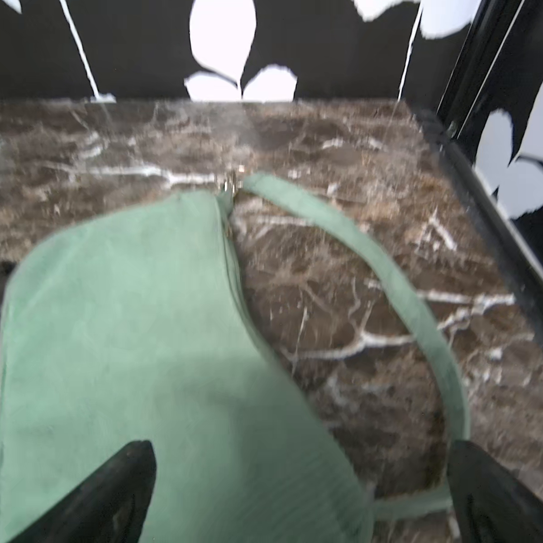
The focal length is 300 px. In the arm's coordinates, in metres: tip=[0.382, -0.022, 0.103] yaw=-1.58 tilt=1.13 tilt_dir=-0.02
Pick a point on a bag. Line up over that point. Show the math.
Bag: at (136, 353)
Where the gripper would land: (292, 487)
Gap right in the picture ~ -0.095 m
Gap up in the picture ~ 0.060 m
Picture right, in the arm's axes = (cos(yaw), sin(yaw)) = (cos(-1.58), sin(-1.58)) = (-0.009, -1.000)
Picture up, in the arm's axes = (-sin(yaw), cos(yaw)) = (1.000, -0.009)
Move = gap right * picture right + gap up * picture up = -0.095 * (-0.009, -1.000) + 0.060 * (1.000, -0.009) = (0.061, 0.094) m
Goal = tip + move = (0.382, -0.022) + (0.061, 0.094) = (0.443, 0.072) m
Distance to move = sqrt(0.061**2 + 0.094**2) = 0.112 m
Lined up already (within 0.02 m)? 0.112 >= 0.02, so no
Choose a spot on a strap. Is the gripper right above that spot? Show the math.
Strap: at (278, 191)
Where the gripper would land: (292, 487)
Gap right in the picture ~ -0.018 m
Gap up in the picture ~ 0.221 m
Picture right, in the arm's axes = (cos(yaw), sin(yaw)) = (cos(-1.58), sin(-1.58)) = (-0.009, -1.000)
Picture up, in the arm's axes = (-sin(yaw), cos(yaw)) = (1.000, -0.009)
Move = gap right * picture right + gap up * picture up = -0.018 * (-0.009, -1.000) + 0.221 * (1.000, -0.009) = (0.221, 0.016) m
Goal = tip + move = (0.382, -0.022) + (0.221, 0.016) = (0.603, -0.006) m
Distance to move = sqrt(0.221**2 + 0.016**2) = 0.222 m
Lined up (within 0.02 m)? 0.222 >= 0.02, so no
